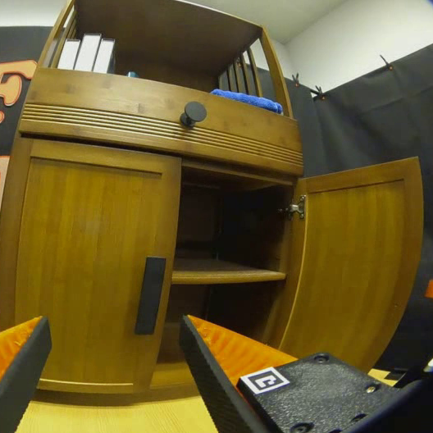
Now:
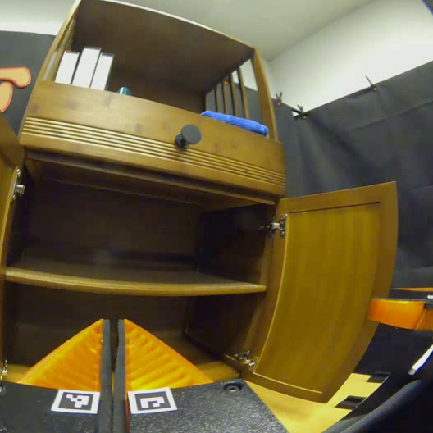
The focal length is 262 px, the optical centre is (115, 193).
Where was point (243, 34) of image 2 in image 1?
[250, 15]
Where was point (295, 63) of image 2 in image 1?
[309, 46]
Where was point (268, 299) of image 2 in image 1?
[288, 288]
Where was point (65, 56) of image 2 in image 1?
[66, 44]
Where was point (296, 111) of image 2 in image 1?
[314, 92]
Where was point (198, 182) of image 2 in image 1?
[207, 162]
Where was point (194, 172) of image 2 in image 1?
[202, 151]
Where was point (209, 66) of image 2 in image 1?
[217, 47]
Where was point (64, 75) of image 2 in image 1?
[66, 62]
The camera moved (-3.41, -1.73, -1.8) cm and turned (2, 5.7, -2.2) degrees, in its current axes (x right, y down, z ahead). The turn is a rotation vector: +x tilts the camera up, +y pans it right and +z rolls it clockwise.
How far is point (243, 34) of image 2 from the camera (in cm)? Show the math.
Match in image 1: (250, 15)
Lens distortion: too large to triangulate
Depth ~ 166.3 cm
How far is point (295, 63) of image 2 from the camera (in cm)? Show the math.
Match in image 1: (309, 46)
Lens distortion: too large to triangulate
Depth ~ 152.3 cm
